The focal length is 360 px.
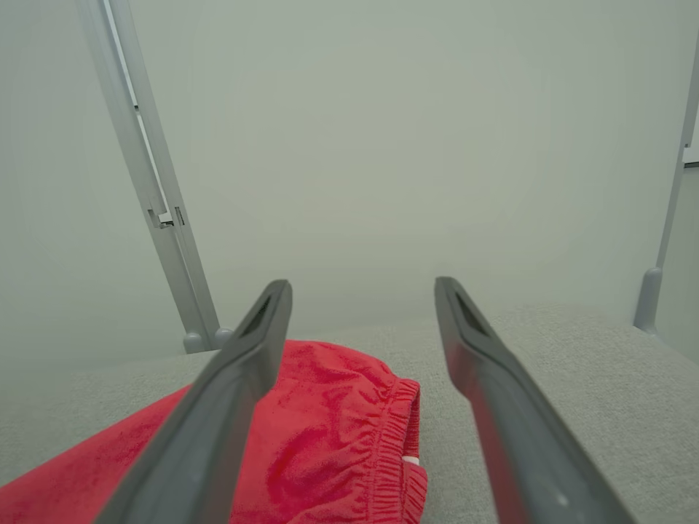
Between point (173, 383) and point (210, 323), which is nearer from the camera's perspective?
point (173, 383)

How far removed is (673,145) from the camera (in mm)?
663

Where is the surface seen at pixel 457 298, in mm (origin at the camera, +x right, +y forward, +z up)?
(31, 101, -10)

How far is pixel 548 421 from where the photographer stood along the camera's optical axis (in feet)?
0.217

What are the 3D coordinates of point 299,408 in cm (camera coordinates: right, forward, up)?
(-3.4, 24.9, -10.2)

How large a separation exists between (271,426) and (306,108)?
20.85 inches

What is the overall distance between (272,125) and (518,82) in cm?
43.1

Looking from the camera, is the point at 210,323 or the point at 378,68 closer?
the point at 378,68

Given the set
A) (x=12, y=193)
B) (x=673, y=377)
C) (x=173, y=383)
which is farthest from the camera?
(x=12, y=193)

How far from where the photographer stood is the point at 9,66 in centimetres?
56.3

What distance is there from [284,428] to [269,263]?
496 millimetres

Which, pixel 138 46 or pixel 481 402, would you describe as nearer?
pixel 481 402

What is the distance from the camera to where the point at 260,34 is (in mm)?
573

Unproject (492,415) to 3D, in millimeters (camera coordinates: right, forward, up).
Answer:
(28, 71, -31)

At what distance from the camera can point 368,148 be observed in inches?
25.25

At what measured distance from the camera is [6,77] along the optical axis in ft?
1.863

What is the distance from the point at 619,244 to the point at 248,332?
865 mm

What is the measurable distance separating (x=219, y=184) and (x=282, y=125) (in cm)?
15.6

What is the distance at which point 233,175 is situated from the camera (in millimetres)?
647

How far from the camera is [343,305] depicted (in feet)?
2.445

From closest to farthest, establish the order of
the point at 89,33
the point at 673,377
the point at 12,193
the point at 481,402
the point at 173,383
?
the point at 481,402 < the point at 673,377 < the point at 173,383 < the point at 89,33 < the point at 12,193

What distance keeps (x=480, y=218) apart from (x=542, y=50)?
0.990 ft

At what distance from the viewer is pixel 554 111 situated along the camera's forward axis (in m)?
0.633
